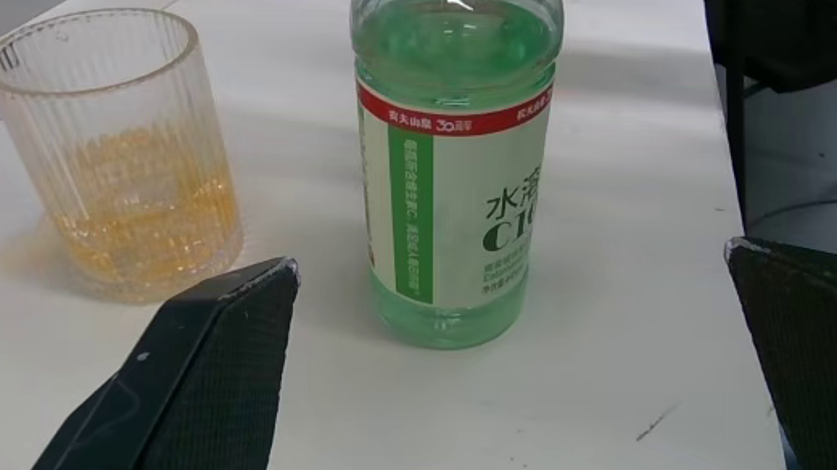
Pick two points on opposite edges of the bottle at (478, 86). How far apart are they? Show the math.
Physical size ~ 5.4 cm
Endpoints: (358, 86), (551, 86)
Apparent size = 551 - 358 = 193 px
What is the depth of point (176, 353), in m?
0.066
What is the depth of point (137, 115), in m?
0.201
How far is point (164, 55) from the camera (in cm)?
24.3
